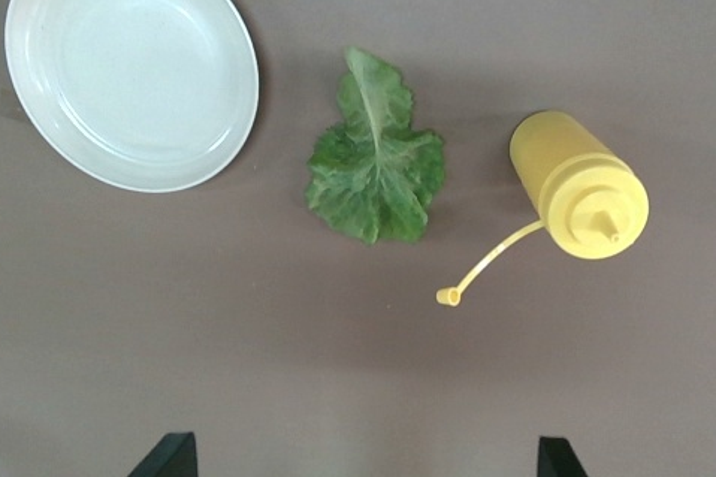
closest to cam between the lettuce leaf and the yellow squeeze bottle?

The yellow squeeze bottle.

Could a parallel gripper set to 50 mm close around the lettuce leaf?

No.

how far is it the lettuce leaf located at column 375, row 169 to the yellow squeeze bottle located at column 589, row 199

207 mm.

